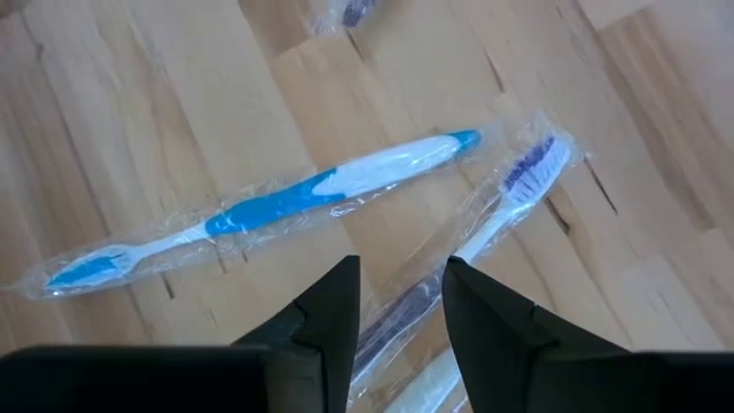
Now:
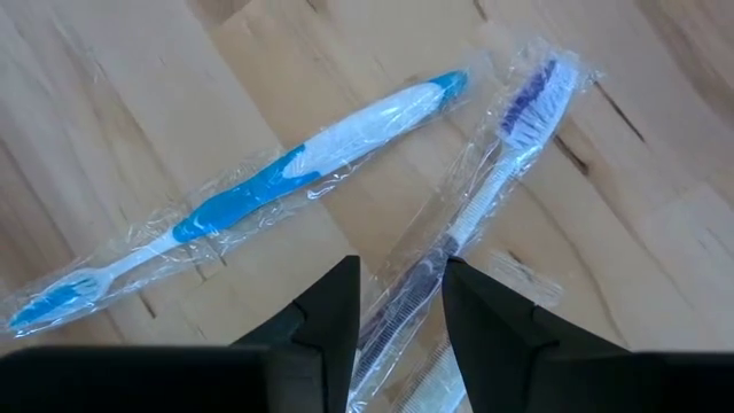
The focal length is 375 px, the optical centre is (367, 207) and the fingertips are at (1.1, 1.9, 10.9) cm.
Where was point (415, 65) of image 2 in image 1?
[439, 119]
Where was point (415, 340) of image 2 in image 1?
[404, 353]
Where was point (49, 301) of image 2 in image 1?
[88, 267]
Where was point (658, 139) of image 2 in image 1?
[629, 214]
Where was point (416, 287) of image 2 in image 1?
[412, 306]
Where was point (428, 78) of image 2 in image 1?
[449, 132]
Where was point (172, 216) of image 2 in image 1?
[207, 210]
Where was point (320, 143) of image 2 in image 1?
[350, 170]
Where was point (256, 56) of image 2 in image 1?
[304, 87]
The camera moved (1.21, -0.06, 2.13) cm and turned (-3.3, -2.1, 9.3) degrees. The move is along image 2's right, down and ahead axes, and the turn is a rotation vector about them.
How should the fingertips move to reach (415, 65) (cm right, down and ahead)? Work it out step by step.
Same point in image 1: (439, 119)
Lens distortion: small
Corrected for the turn = (439, 119) rotated by (3.3, 2.1, -9.3) degrees = (437, 83)
Shift in x = 437 - 415 = 22 px
Pixels from centre = 437 - 367 = 70 px
Depth = (focal length × move right - pixels from centre × move ahead) / shift = (375 × 1.21 - 70 × 2.13) / 22 = (453.75 - 149.1) / 22 = 304.65 / 22 = 13.8 cm
Right of the camera = (x - centre x) × depth / focal length = (415 - 367) × 13.8 / 375 = 1.8 cm
Down from the camera = (y - centre y) × depth / focal length = (65 - 207) × 13.8 / 375 = -5.2 cm
Offset = (right, down, depth) - fingertips = (1.8, -5.2, 13.8) - (1.1, 1.9, 10.9) = (0.7, -7.1, 2.9) cm
Would closing now pinch that exact spot? no
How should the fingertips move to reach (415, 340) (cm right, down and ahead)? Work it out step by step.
Same point in image 1: (404, 353)
Lens distortion: small
Corrected for the turn = (404, 353) rotated by (3.3, 2.1, -9.3) degrees = (438, 321)
Shift in x = 438 - 415 = 23 px
Pixels from centre = 438 - 367 = 71 px
Depth = (focal length × move right - pixels from centre × move ahead) / shift = (375 × 1.21 - 71 × 2.13) / 23 = (453.75 - 151.23) / 23 = 302.52 / 23 = 13.2 cm
Right of the camera = (x - centre x) × depth / focal length = (415 - 367) × 13.2 / 375 = 1.7 cm
Down from the camera = (y - centre y) × depth / focal length = (340 - 207) × 13.2 / 375 = 4.7 cm
Offset = (right, down, depth) - fingertips = (1.7, 4.7, 13.2) - (1.1, 1.9, 10.9) = (0.6, 2.8, 2.3) cm
Would closing now pinch that exact spot? no
